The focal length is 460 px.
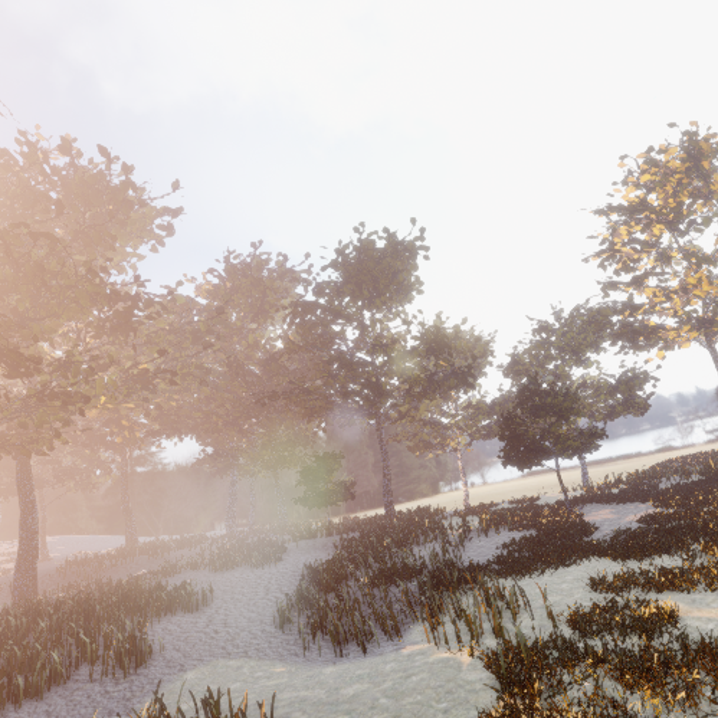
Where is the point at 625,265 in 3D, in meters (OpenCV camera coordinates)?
(31.93, -10.96, 54.41)

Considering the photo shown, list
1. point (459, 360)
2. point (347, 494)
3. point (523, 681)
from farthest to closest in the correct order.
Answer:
point (459, 360) → point (347, 494) → point (523, 681)

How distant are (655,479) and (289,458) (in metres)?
41.2

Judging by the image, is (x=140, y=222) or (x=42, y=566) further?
(x=42, y=566)

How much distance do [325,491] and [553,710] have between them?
1594 inches

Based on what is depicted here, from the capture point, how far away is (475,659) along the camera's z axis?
11069 mm

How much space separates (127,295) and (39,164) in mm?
10342

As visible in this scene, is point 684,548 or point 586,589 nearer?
point 586,589

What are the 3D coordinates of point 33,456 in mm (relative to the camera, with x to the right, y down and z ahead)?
(-38534, 11921, 56042)

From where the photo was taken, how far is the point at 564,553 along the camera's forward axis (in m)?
18.5

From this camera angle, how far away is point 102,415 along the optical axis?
45.3 m

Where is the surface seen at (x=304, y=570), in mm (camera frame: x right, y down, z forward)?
(-3430, 13617, 28758)

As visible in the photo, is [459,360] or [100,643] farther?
[459,360]

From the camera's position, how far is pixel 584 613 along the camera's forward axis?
455 inches

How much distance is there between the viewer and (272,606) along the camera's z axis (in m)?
22.3

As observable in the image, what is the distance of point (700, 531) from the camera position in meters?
17.1

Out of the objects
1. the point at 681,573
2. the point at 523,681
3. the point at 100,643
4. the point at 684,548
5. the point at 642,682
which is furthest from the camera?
the point at 100,643

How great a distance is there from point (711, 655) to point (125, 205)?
43.7 m

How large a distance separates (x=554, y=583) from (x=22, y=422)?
27.1 metres

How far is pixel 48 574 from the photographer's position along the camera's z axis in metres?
44.0

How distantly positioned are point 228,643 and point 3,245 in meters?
23.3

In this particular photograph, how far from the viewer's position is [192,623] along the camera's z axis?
20.7m

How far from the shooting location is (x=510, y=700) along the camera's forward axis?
833 cm
